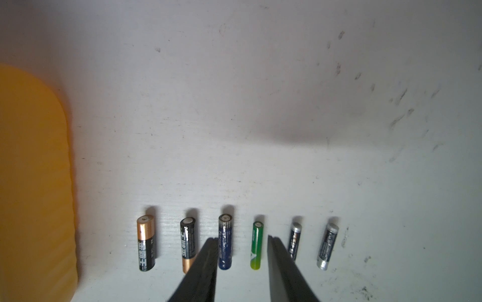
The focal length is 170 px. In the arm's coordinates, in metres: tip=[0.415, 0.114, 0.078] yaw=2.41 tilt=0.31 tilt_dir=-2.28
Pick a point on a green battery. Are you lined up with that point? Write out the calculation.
Green battery: at (258, 225)
Going straight down, the gripper lands at: (242, 196)
Gap right in the image ≈ 0.016 m
Gap up in the image ≈ -0.024 m
Image right, in the arm's axes = (cos(yaw), sin(yaw)) = (cos(2.41), sin(2.41)) = (-0.744, 0.668)
Image up, in the arm's axes = (-sin(yaw), cos(yaw)) = (-0.668, -0.744)
Move = gap right * image right + gap up * image up = 0.016 * (-0.744, 0.668) + (-0.024) * (-0.668, -0.744) = (0.004, 0.029) m
New position = tip + move = (0.415, 0.114) + (0.004, 0.029) = (0.419, 0.143) m
Distance to move = sqrt(0.004^2 + 0.029^2) = 0.029 m
Lined up (within 0.02 m)? 0.029 >= 0.02, so no
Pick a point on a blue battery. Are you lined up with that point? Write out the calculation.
Blue battery: at (225, 241)
Going straight down, the gripper lands at: (242, 196)
Gap right in the image ≈ -0.015 m
Gap up in the image ≈ -0.036 m
Image right, in the arm's axes = (cos(yaw), sin(yaw)) = (cos(2.41), sin(2.41)) = (-0.744, 0.668)
Image up, in the arm's axes = (-sin(yaw), cos(yaw)) = (-0.668, -0.744)
Move = gap right * image right + gap up * image up = -0.015 * (-0.744, 0.668) + (-0.036) * (-0.668, -0.744) = (0.035, 0.017) m
New position = tip + move = (0.415, 0.114) + (0.035, 0.017) = (0.450, 0.131) m
Distance to move = sqrt(0.035^2 + 0.017^2) = 0.039 m
Lined up (within 0.02 m)? 0.039 >= 0.02, so no
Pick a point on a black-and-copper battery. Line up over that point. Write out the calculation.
Black-and-copper battery: at (146, 225)
Going straight down, the gripper lands at: (242, 196)
Gap right in the image ≈ -0.087 m
Gap up in the image ≈ -0.023 m
Image right, in the arm's axes = (cos(yaw), sin(yaw)) = (cos(2.41), sin(2.41)) = (-0.744, 0.668)
Image up, in the arm's axes = (-sin(yaw), cos(yaw)) = (-0.668, -0.744)
Move = gap right * image right + gap up * image up = -0.087 * (-0.744, 0.668) + (-0.023) * (-0.668, -0.744) = (0.080, -0.041) m
New position = tip + move = (0.415, 0.114) + (0.080, -0.041) = (0.495, 0.073) m
Distance to move = sqrt(0.080^2 + (-0.041)^2) = 0.090 m
Lined up already (within 0.02 m)? 0.090 >= 0.02, so no
